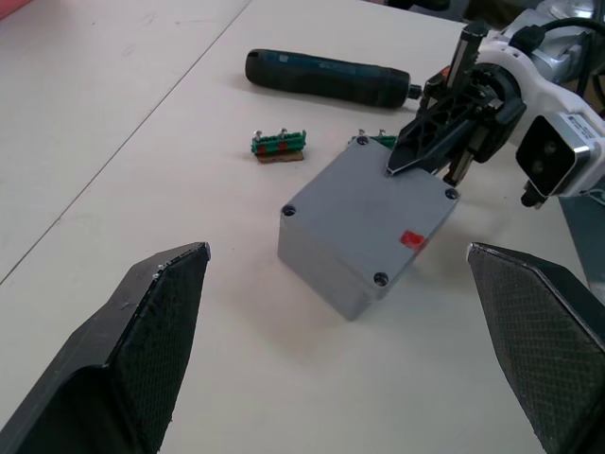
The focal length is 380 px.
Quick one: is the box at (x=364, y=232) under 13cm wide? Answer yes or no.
Yes.
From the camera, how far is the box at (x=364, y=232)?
That's 198mm.
